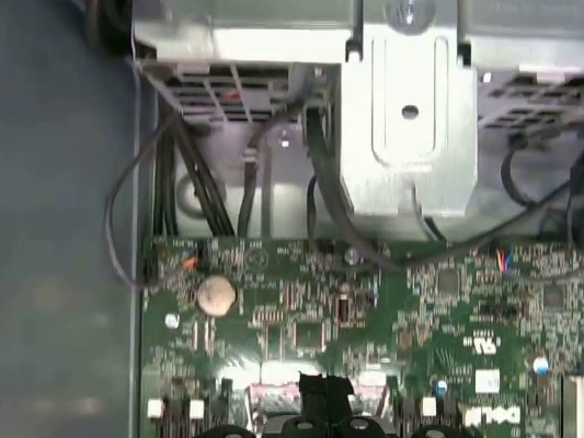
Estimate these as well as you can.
Prompt: Does the point at (141, 102) or the point at (78, 15) sit farther from the camera?
Response: point at (141, 102)

Prompt: which is nearer, the point at (251, 13) or the point at (365, 310)
Response: point at (251, 13)

Prompt: Find the distance between the point at (397, 318) and the camera. Measure in cm. Just the number.
Response: 23.2

Prompt: For this image, determine the depth of the point at (499, 78). Measure in cm. Just the number.
Response: 16.6

Prompt: How far into the scene is the point at (282, 189), counting from the camera? Measure in cm. Just the number.
Response: 24.9

Prompt: how far away is the point at (499, 78) from the point at (251, 13)
Measure in cm. Just the number.
Response: 9.7

